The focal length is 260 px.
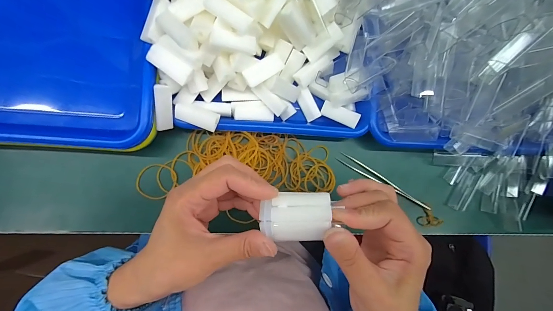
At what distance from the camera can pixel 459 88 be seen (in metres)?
0.28

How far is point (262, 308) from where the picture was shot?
242 mm

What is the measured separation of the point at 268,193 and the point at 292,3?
19.4 centimetres

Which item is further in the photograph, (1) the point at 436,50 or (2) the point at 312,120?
(2) the point at 312,120

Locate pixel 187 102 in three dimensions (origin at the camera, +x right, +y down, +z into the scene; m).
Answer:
(-0.099, -0.060, 0.294)

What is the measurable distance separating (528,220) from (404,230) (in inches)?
10.89

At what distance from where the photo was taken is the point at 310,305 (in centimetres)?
26.4

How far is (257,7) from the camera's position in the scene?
254 mm

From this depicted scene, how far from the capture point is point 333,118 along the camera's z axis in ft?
1.03

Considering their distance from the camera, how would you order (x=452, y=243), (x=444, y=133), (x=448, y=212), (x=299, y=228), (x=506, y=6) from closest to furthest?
(x=299, y=228)
(x=506, y=6)
(x=444, y=133)
(x=448, y=212)
(x=452, y=243)

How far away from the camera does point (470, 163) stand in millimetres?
342

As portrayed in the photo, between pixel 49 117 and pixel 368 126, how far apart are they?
34.7cm

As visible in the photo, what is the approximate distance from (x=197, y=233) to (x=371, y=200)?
13.4 cm

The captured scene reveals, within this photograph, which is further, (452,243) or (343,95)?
(452,243)

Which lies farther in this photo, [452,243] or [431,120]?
[452,243]

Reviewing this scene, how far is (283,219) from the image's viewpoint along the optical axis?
0.646 ft

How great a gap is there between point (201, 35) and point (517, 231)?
44.9 cm

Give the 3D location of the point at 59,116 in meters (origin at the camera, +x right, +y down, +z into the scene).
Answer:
(-0.227, -0.041, 0.274)

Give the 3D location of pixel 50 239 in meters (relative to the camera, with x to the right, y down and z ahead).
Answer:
(-0.554, 0.207, 0.644)

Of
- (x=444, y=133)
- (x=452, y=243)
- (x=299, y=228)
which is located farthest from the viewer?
(x=452, y=243)

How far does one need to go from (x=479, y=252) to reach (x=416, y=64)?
1.794 ft

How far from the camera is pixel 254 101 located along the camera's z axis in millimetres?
306

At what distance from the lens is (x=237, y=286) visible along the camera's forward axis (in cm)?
26.5
